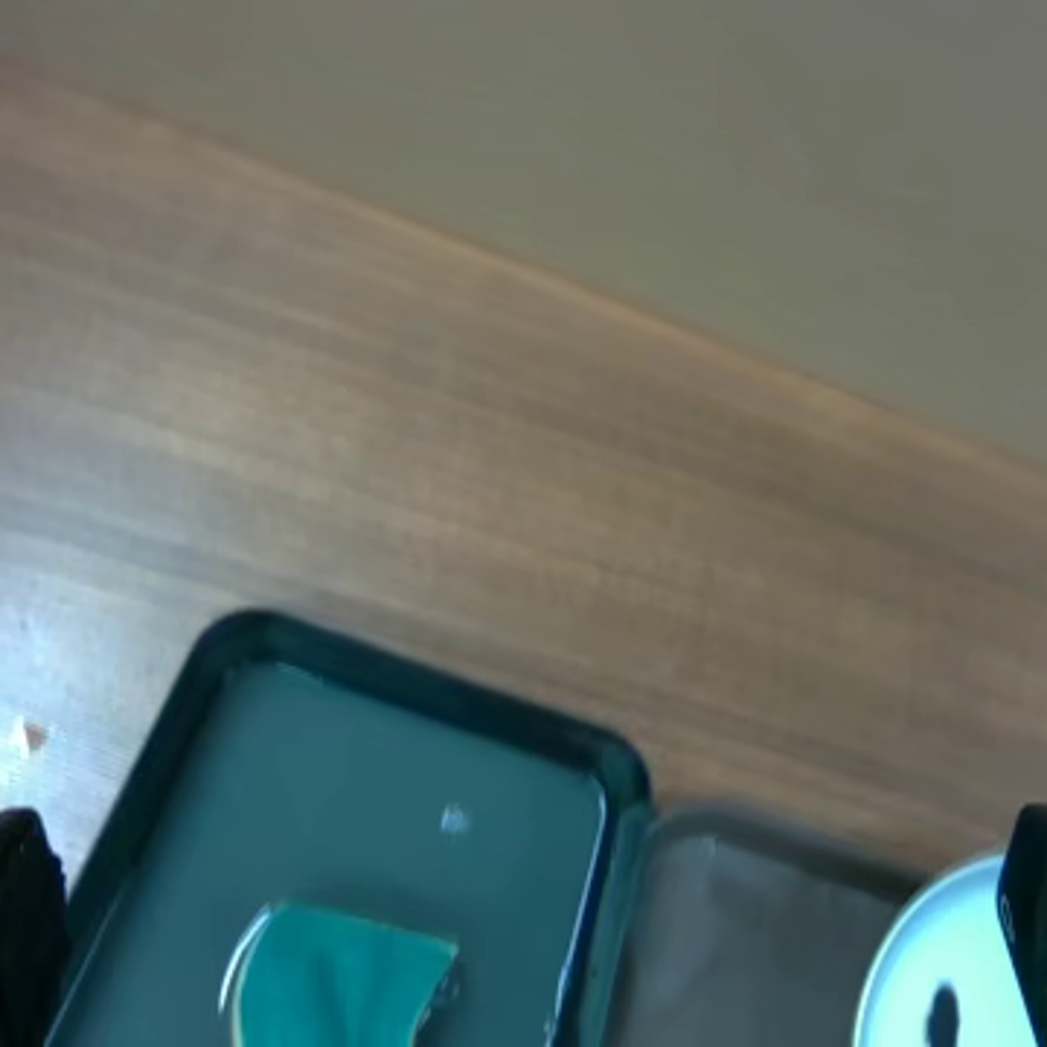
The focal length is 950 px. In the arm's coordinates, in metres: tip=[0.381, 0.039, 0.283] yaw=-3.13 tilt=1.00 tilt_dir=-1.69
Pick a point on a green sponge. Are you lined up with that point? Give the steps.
Green sponge: pixel (335, 978)
Going straight down, the gripper lands at: (362, 1012)
Offset right in the image: about -0.010 m
Offset up in the image: about 0.010 m
Image right, in the arm's axes = (cos(yaw), sin(yaw)) = (cos(-3.13), sin(-3.13)) = (-1.000, -0.012)
Image up, in the arm's axes = (-sin(yaw), cos(yaw)) = (0.012, -1.000)
Move = offset right * image right + offset up * image up = -0.010 * (-1.000, -0.012) + 0.010 * (0.012, -1.000) = (0.010, -0.010) m
Target = tip + move = (0.381, 0.039) + (0.010, -0.010) = (0.391, 0.029) m
Length of the move = sqrt(0.010^2 + (-0.010)^2) = 0.014 m
Lined up (within 0.02 m)? 0.014 < 0.02, so yes
